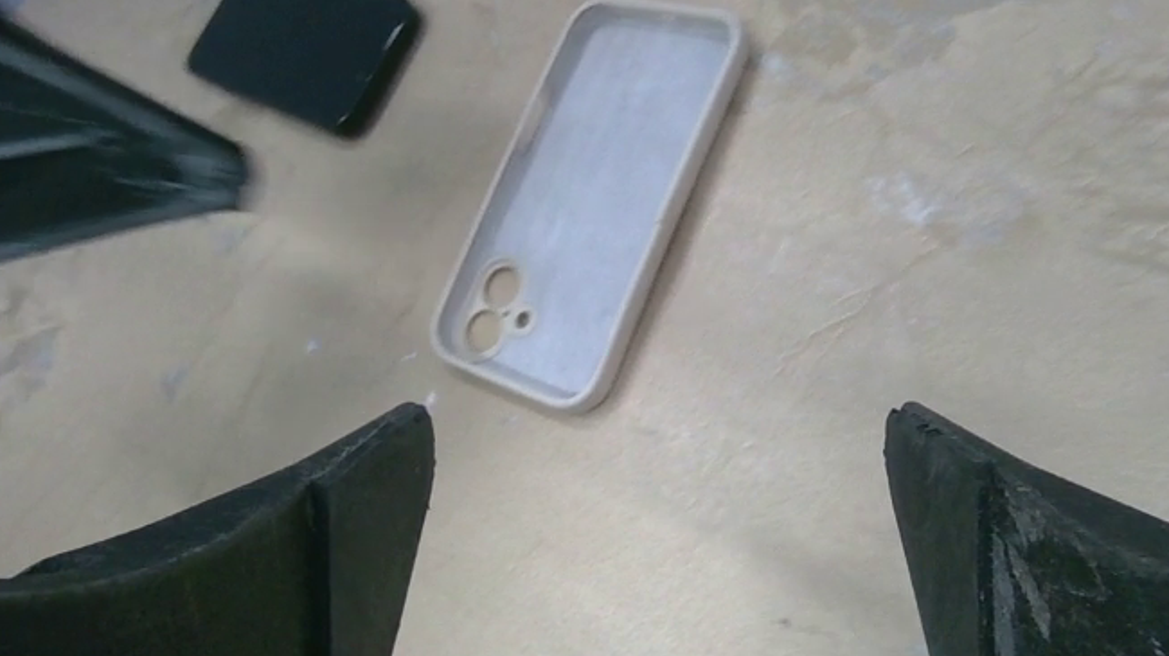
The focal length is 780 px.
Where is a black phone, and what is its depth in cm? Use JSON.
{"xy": [306, 44], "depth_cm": 36.8}
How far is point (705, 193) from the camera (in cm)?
26.9
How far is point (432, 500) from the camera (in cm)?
27.8
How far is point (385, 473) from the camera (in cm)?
12.4
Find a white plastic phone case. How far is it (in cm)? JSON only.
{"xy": [554, 274], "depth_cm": 28.4}
